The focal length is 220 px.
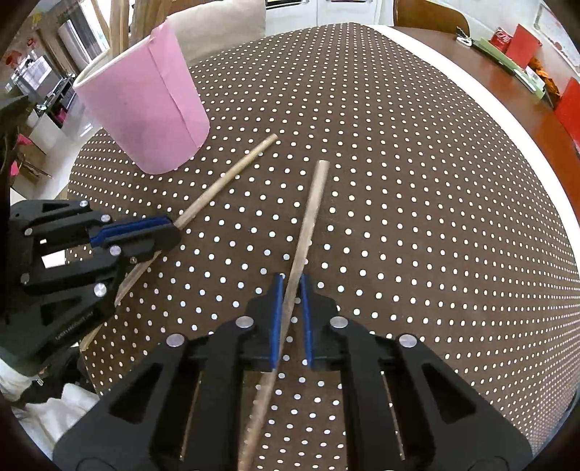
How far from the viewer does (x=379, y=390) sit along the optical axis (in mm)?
43

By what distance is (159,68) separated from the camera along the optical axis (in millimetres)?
90

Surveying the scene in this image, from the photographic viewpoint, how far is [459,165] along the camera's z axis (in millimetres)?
144

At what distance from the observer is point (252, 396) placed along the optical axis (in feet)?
0.314

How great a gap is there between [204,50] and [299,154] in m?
0.690

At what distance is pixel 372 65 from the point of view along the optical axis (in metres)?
0.198

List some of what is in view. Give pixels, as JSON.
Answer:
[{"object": "beige cushion", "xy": [217, 25]}]

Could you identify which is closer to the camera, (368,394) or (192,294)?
(368,394)

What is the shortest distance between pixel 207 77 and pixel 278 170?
0.165 m

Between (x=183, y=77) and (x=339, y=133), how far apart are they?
0.397 ft

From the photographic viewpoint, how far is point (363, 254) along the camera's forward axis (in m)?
0.124

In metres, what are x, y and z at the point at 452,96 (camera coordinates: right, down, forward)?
(0.191, -0.149, 0.179)

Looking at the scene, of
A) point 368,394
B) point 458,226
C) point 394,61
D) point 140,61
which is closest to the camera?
point 368,394

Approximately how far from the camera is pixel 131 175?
15.5 cm

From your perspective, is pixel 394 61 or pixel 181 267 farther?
pixel 394 61

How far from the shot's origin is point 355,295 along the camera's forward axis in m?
0.115

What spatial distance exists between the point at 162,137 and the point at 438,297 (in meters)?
0.205

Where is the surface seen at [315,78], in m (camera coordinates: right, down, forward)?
(0.025, -0.142, 0.186)
